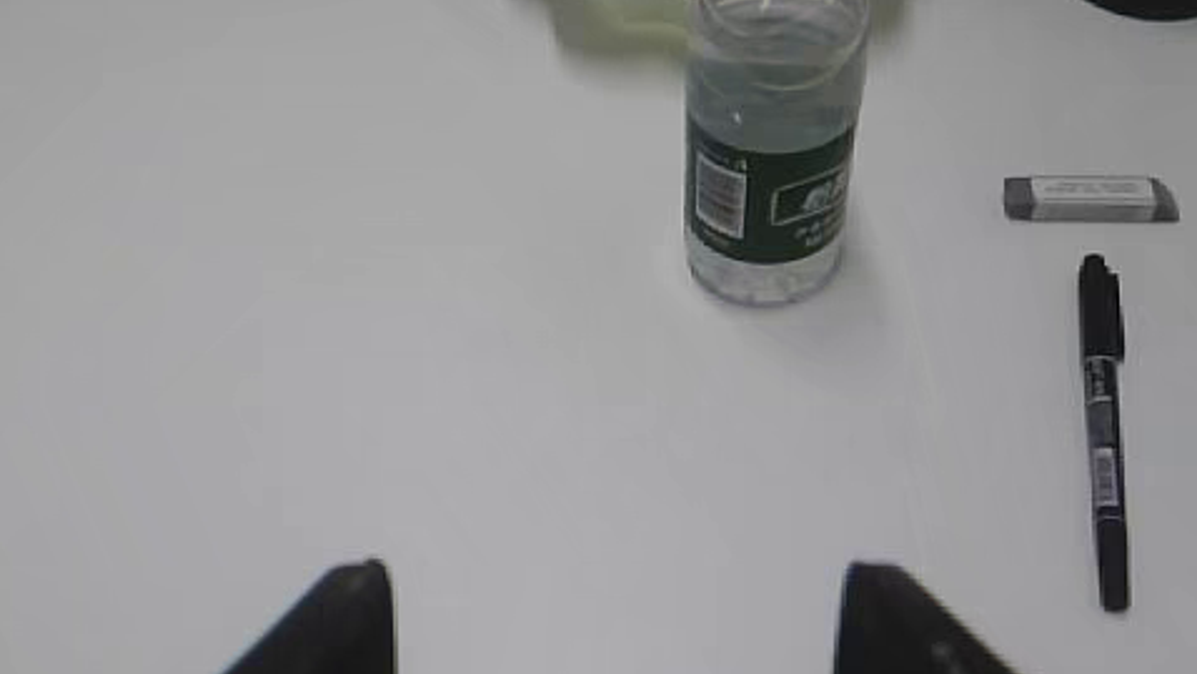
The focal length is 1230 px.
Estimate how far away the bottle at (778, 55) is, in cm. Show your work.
Real span ≈ 5.3 cm
Opposite edges: (689, 46), (861, 64)
Span in pixels = sqrt((861 - 689)^2 + (64 - 46)^2) = 173 px
Depth = focal length * real span / span in pixels = 1230 * 5.3 / 173 = 37.7 cm
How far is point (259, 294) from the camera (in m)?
0.48
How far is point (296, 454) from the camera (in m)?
0.42
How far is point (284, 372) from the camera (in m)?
0.45
